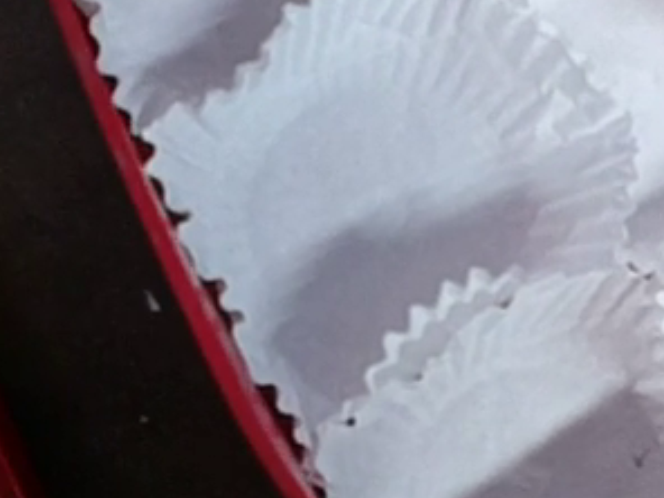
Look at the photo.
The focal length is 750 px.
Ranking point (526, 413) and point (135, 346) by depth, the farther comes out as point (135, 346).
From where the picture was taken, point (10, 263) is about 13.4cm away.
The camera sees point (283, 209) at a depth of 11.4cm.
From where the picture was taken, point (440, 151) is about 11.6cm away.
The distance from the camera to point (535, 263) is 11.1cm.
